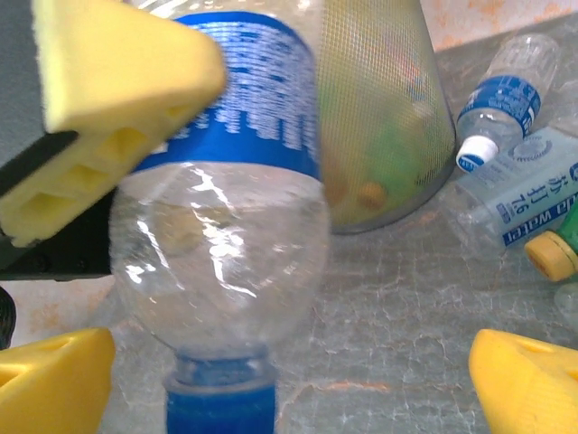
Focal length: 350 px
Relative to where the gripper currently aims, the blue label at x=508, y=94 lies 197 mm to the right and 31 mm up.
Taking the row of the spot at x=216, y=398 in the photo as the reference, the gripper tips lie above it.
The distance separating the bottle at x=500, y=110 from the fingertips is 317 mm.
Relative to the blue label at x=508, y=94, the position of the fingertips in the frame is lower.
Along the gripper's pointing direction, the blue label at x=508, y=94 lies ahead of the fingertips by 266 mm.
